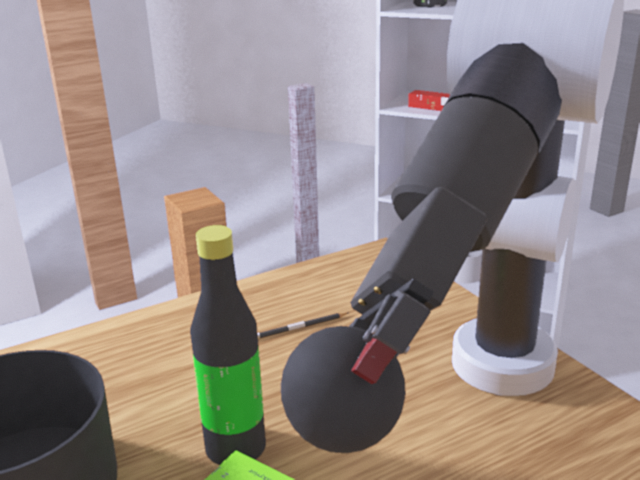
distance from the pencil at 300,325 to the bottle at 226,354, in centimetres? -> 26.9
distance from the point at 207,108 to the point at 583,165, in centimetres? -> 292.8
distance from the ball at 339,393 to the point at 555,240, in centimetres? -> 39.1
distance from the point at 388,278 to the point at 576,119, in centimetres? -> 18.6
